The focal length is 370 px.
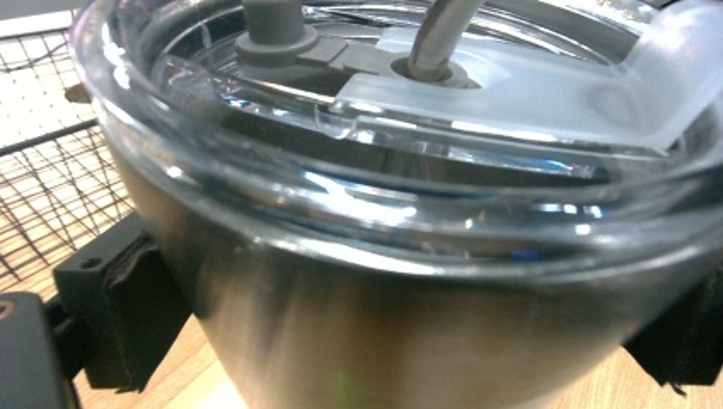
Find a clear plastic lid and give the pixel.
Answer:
(512, 109)

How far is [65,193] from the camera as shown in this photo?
25.7cm

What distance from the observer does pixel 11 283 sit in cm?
20.2

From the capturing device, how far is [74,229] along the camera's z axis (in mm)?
235

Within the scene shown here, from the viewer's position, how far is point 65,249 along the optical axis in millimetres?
222

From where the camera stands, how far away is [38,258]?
0.216 m
